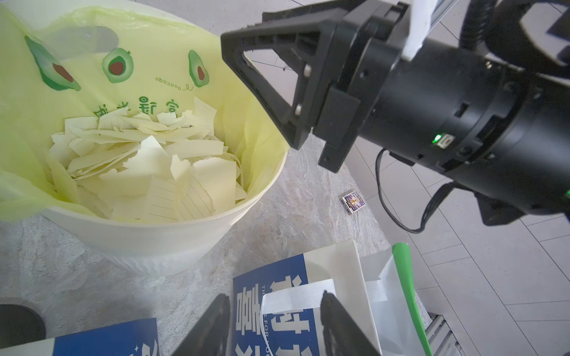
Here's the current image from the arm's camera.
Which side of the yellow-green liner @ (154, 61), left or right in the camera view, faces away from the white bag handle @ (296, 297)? Left
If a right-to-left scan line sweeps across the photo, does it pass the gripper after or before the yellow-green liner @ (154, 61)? Before
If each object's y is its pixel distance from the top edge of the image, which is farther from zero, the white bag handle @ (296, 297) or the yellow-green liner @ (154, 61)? The white bag handle
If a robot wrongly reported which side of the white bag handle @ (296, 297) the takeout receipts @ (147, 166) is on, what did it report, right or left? Right
